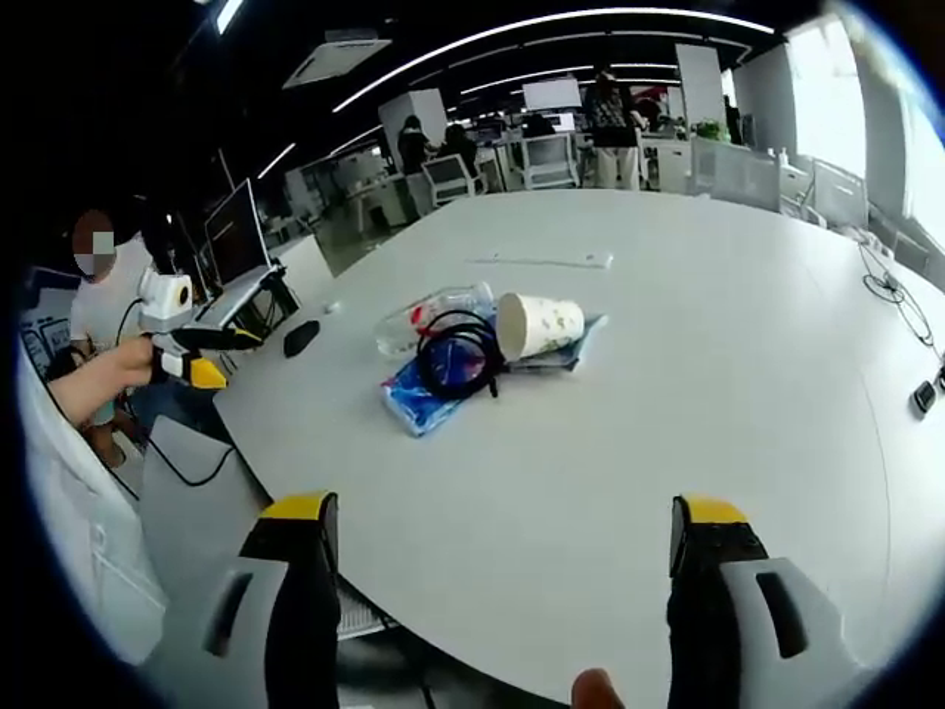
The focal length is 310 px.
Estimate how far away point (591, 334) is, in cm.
35.1
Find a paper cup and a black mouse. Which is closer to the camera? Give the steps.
Paper cup: at (533, 325), depth ~ 30.2 cm
Black mouse: at (297, 340), depth ~ 54.1 cm
Compare the depths: 30.2 < 54.1
Answer: paper cup
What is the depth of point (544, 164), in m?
2.342
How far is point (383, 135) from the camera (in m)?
4.252
